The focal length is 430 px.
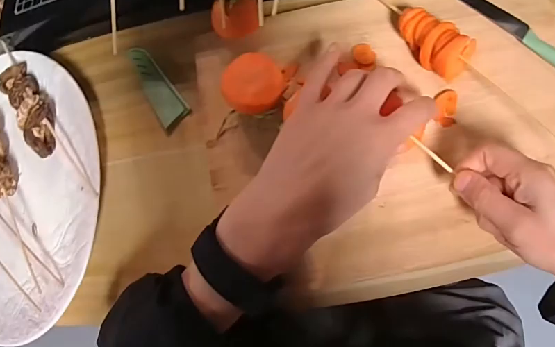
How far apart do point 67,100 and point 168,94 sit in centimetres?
10.8

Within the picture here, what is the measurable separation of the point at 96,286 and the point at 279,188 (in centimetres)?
23.5

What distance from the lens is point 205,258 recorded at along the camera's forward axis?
254 mm

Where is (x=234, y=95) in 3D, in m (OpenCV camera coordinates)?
(-0.034, -0.059, 0.324)

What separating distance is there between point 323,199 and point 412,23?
17.4 centimetres

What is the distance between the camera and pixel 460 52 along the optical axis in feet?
0.995

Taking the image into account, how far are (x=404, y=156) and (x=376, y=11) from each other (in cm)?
13.1

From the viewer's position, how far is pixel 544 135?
305 millimetres

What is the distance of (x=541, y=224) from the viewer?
23.1 cm

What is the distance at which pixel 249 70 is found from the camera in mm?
325

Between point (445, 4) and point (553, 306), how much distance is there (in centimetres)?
27.4

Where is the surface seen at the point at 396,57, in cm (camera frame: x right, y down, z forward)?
(10.0, -9.9, 34.5)

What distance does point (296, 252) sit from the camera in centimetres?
24.5

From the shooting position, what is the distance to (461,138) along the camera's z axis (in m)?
0.315

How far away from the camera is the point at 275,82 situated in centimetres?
32.9

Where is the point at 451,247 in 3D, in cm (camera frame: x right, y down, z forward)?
(13.0, 5.9, 30.4)

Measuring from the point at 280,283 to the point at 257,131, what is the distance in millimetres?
131

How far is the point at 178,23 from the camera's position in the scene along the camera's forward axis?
40.4 cm
